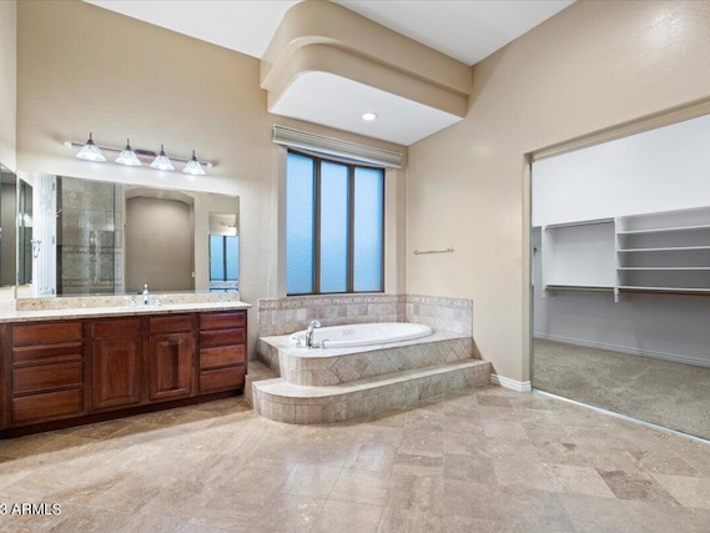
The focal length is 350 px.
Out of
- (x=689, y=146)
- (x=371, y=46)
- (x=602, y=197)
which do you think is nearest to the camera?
(x=371, y=46)

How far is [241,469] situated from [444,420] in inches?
57.7

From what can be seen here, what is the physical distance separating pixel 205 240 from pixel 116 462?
1976mm

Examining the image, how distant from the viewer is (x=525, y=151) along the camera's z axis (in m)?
3.16

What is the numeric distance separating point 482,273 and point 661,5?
240 centimetres

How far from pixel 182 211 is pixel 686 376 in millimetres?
5422

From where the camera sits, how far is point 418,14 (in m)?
2.94

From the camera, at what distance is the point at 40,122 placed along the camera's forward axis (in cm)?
288

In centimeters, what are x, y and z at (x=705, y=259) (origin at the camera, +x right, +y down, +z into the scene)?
(412, -9, 393)

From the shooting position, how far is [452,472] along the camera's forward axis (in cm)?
195

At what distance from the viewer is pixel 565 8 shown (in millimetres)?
2834

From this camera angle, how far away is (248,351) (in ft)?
12.1

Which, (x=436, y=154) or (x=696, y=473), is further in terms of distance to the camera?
(x=436, y=154)

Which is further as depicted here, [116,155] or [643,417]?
[116,155]

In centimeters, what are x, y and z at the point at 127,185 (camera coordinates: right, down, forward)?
(-199, -71, 319)

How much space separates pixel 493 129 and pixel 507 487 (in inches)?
122

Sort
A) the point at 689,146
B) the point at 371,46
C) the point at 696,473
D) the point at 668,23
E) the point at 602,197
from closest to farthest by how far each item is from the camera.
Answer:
the point at 696,473
the point at 668,23
the point at 371,46
the point at 689,146
the point at 602,197

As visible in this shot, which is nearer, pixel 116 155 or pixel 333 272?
pixel 116 155

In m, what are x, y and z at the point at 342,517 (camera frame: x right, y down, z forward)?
(-0.05, 1.16, 1.62)

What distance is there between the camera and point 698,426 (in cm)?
244

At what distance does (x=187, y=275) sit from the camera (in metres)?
3.45

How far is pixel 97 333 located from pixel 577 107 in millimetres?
4091

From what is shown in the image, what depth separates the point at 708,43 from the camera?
2.10 meters
